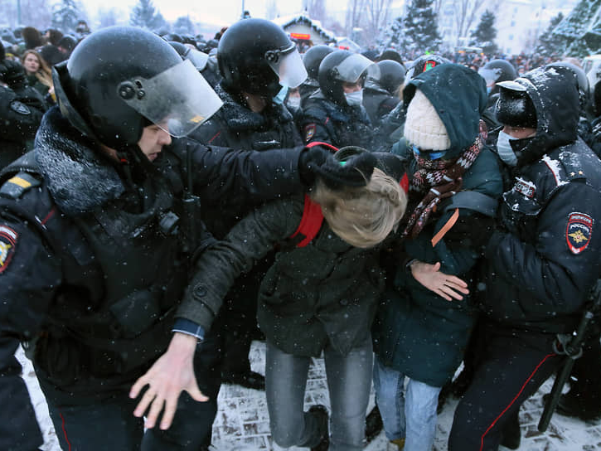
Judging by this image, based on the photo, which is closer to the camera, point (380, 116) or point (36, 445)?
point (36, 445)

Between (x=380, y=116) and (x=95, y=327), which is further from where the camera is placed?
(x=380, y=116)

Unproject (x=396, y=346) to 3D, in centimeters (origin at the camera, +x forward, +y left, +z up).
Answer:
(235, -53, -66)

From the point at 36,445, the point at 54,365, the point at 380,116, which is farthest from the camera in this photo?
the point at 380,116

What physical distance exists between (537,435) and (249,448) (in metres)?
1.99

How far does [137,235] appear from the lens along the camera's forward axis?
5.33ft

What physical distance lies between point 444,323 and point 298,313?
30.4 inches

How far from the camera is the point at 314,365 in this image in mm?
3670

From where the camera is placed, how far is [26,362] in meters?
3.60

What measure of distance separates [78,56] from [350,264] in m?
1.46

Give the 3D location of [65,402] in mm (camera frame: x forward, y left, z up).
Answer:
(1848, 995, -748)

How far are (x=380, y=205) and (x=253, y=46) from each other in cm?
161

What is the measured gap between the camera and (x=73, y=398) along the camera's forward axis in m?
1.85

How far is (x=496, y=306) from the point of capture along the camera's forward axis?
2203mm

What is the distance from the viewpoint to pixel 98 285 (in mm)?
1618

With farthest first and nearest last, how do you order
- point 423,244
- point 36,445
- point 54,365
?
point 423,244, point 54,365, point 36,445

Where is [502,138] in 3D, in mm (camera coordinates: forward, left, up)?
(2251, -1064, 460)

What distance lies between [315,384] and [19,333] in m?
2.44

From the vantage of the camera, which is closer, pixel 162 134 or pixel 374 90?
pixel 162 134

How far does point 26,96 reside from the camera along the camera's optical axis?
424 cm

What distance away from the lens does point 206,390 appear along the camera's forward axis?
236cm

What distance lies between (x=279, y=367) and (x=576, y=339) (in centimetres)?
155

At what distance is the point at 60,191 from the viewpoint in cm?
141
